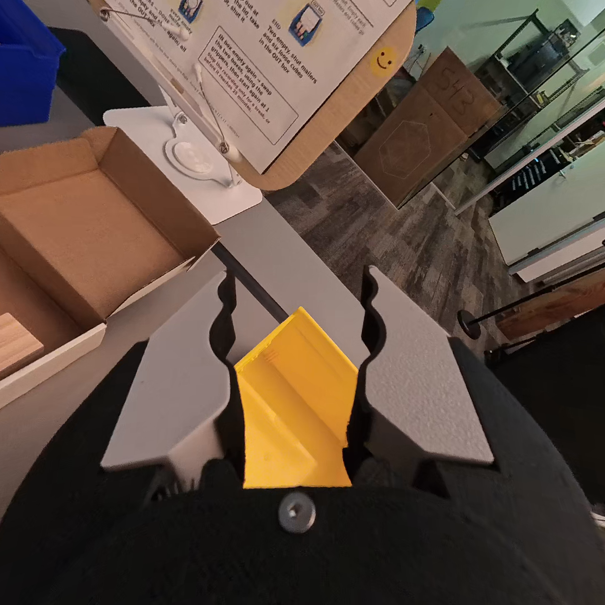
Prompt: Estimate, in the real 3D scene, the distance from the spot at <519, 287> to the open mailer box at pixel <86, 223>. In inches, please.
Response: roughly 166.5 inches

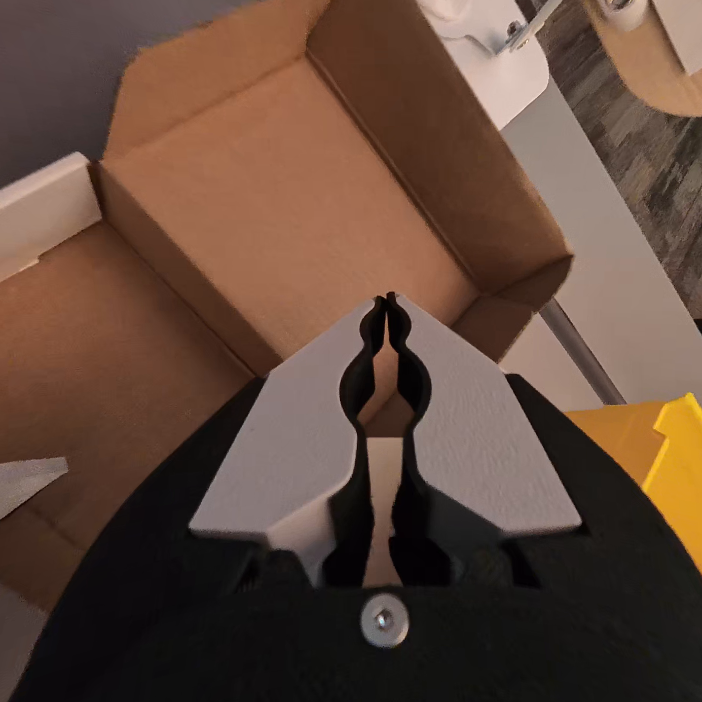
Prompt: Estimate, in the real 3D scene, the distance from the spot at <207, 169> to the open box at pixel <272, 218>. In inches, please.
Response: roughly 1.2 inches

